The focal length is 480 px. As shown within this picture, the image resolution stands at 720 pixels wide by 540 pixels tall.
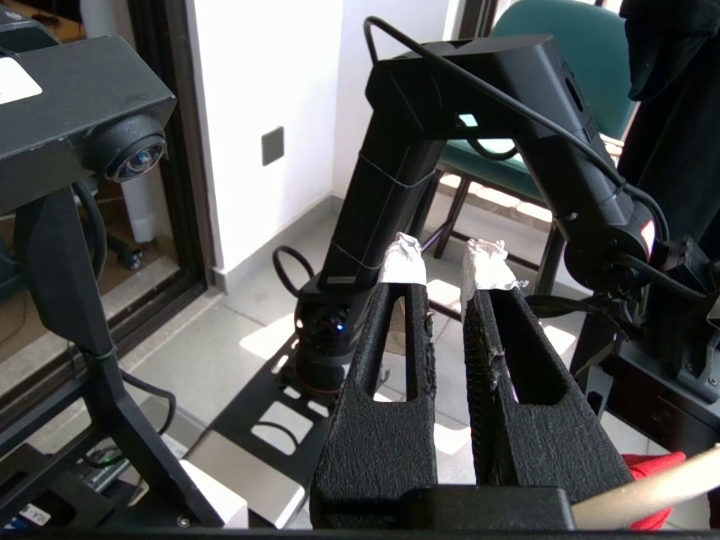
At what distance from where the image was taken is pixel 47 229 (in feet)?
0.613

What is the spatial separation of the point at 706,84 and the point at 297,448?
587mm

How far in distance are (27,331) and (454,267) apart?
124.1cm

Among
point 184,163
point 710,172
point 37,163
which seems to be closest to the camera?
point 37,163

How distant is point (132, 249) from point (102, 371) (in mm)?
1392

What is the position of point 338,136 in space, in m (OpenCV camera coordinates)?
(-0.072, -0.468, 1.728)

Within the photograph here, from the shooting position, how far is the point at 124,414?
10.93 inches

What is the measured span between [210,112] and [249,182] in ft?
0.904

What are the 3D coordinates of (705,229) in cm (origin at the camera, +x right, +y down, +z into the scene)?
(35.2, -4.2, 46.4)

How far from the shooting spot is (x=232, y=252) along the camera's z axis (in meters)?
1.495

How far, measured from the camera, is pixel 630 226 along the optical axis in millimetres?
311

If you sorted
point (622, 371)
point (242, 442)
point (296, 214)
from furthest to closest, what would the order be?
point (296, 214) > point (242, 442) > point (622, 371)

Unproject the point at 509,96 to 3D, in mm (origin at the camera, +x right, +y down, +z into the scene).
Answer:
(98, -114, 312)

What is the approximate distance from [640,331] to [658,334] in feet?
0.038

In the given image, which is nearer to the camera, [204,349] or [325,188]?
[204,349]

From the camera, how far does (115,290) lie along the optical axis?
1.440 meters

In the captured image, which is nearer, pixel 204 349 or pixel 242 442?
pixel 242 442

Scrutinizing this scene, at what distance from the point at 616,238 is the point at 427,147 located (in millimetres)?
164

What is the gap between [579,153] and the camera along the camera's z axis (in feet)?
1.012

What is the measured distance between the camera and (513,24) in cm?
116.0

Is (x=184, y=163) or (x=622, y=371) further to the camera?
(x=184, y=163)

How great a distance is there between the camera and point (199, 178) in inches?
50.62

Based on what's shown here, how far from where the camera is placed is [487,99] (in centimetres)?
32.5
